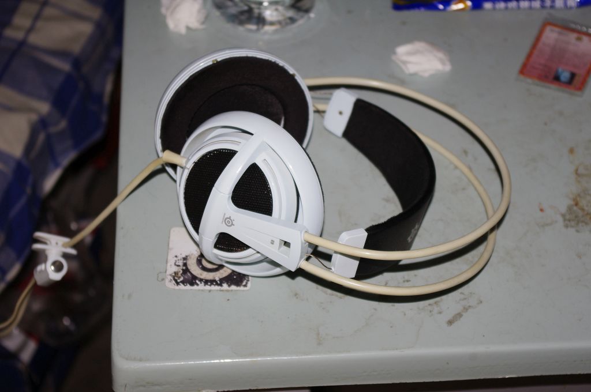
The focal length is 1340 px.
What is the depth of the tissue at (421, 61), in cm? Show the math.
Endpoints: (392, 59), (449, 59)
Actual size ≈ 3.9 cm
Apparent size = 449 - 392 = 57 px
Distance = focal length × actual size / apparent size = 1340 × 3.9 / 57 = 91.7 cm
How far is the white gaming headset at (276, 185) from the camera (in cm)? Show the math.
Endpoints: (154, 124), (506, 212)
Actual size ≈ 21.4 cm
Apparent size = √((506 - 154)² + (212 - 124)²) = 363 px
Distance = focal length × actual size / apparent size = 1340 × 21.4 / 363 = 79.0 cm
